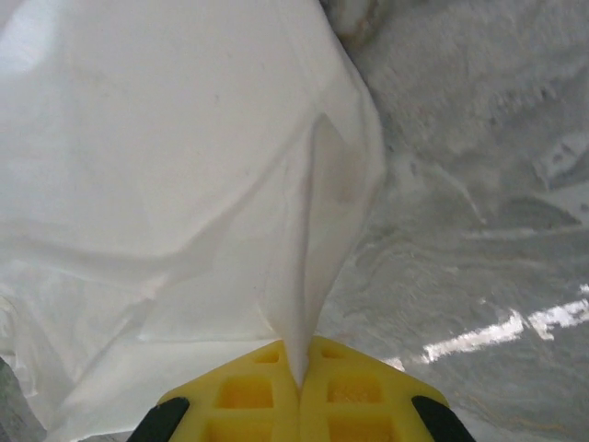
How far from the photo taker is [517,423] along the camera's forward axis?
0.16m

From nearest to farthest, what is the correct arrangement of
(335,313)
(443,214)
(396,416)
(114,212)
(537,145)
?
1. (396,416)
2. (537,145)
3. (443,214)
4. (335,313)
5. (114,212)

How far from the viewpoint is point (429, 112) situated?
141 mm

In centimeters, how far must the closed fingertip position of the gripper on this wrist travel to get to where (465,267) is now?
9.2

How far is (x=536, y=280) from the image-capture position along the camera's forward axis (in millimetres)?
138

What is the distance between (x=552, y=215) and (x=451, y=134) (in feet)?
0.15

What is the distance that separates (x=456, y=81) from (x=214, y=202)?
0.14 metres

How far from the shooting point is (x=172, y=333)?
0.905 feet

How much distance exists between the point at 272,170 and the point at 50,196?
0.791 feet

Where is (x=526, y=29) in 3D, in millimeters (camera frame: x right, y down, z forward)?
(77, -64, 119)

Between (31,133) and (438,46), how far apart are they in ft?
1.07

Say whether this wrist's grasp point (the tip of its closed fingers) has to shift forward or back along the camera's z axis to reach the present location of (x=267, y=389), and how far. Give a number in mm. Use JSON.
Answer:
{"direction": "back", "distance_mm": 22}

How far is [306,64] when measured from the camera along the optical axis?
6.36 inches

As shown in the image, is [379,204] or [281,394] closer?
[281,394]

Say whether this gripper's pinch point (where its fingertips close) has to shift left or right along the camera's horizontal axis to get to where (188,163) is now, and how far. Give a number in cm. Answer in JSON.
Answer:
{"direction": "left", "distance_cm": 6.5}

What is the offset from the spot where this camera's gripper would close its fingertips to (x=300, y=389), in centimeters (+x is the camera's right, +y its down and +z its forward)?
(0.0, -0.4, -2.7)

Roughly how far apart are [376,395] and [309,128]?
0.12 m

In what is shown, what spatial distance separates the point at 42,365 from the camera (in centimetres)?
43.7

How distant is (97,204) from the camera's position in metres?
0.28

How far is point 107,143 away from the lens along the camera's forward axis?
0.25 meters

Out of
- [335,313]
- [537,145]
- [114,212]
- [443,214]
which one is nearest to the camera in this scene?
[537,145]

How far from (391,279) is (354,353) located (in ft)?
0.30

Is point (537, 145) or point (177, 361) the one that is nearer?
point (537, 145)

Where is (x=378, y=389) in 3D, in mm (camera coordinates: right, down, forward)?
(16, 32, 68)

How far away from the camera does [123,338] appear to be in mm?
316

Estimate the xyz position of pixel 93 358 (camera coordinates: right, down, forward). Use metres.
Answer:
(-0.202, 0.137, 0.356)

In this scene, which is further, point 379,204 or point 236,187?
point 236,187
